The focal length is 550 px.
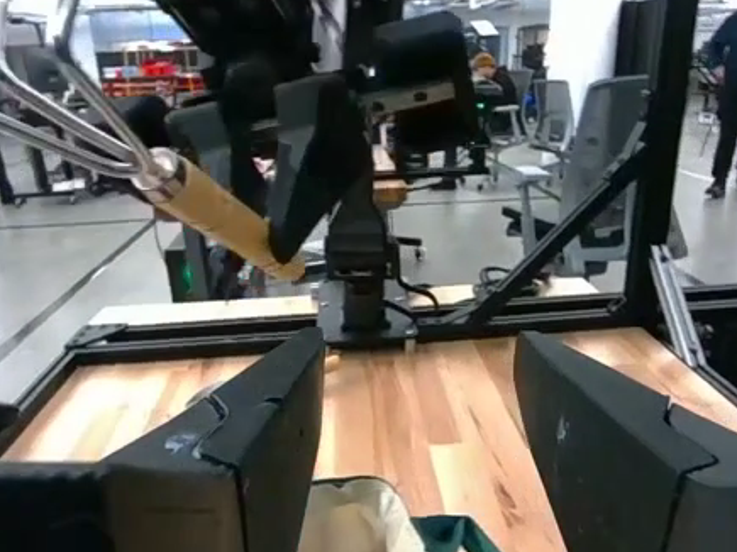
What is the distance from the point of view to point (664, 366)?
63.2 centimetres

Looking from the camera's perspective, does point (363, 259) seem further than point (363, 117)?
Yes

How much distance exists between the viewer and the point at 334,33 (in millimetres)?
295

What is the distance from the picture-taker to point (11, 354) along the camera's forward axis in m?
2.807

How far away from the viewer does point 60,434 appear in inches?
22.80

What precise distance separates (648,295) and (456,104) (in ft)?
1.907

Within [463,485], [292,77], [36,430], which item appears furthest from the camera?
[36,430]

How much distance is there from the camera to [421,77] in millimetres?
236

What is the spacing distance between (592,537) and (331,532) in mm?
227

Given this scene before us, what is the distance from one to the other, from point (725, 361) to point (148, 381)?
0.771 m

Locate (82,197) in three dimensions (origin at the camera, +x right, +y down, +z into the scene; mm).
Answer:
(-2888, -797, 5547)

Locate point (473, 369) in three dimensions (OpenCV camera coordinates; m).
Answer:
(0.126, 0.112, 0.656)

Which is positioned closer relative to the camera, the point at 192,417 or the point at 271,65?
the point at 192,417

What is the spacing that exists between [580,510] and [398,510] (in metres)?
0.190

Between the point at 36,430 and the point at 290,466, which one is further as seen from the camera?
the point at 36,430

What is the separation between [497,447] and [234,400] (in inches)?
19.13

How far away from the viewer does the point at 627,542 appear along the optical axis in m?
0.069

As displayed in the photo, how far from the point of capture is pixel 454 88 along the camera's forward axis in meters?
0.238

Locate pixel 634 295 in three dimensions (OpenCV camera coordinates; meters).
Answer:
(0.352, 0.026, 0.718)

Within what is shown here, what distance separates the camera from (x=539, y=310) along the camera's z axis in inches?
29.93

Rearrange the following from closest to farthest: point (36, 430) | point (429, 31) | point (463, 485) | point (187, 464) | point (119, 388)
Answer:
point (187, 464)
point (429, 31)
point (463, 485)
point (36, 430)
point (119, 388)

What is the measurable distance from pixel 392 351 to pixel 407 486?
0.254 meters

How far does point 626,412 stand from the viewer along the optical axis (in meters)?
0.071
